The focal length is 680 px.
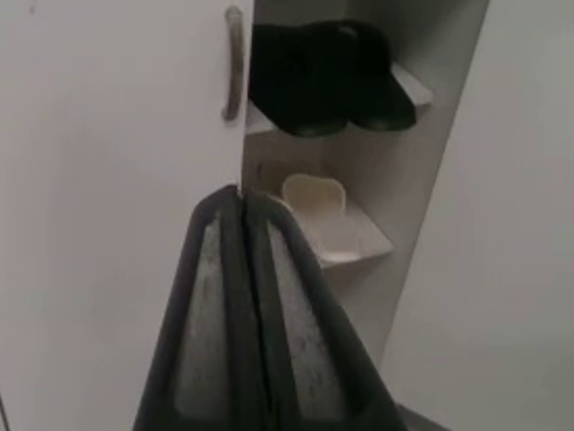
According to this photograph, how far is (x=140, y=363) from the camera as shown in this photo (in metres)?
0.694

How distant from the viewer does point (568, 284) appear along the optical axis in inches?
28.67

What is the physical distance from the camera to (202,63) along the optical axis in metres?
0.514

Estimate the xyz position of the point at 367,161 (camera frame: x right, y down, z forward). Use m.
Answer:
(0.097, -0.068, 0.887)

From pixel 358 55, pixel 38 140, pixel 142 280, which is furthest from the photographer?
pixel 358 55

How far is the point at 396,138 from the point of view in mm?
819

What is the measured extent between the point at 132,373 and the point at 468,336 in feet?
1.283

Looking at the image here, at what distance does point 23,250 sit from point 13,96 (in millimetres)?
140

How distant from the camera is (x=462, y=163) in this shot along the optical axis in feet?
2.341

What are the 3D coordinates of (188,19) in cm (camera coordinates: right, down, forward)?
(-7.2, -14.0, 48.6)

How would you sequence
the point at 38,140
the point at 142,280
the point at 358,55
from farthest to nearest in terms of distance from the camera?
the point at 358,55 → the point at 142,280 → the point at 38,140

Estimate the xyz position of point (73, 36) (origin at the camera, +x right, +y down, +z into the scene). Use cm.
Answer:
(-14.5, -12.2, 45.2)

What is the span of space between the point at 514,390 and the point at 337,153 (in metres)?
0.367

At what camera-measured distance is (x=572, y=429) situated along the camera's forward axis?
0.818 meters

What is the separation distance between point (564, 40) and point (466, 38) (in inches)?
3.66

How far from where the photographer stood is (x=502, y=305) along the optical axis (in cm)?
77.9

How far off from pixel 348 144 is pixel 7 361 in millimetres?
511

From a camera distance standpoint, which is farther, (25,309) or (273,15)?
(273,15)

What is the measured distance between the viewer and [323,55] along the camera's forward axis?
2.451ft

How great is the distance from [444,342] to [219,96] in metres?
0.459

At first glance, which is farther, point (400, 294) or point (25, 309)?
point (400, 294)

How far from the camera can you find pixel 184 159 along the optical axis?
0.561 meters

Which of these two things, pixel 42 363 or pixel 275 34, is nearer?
pixel 42 363
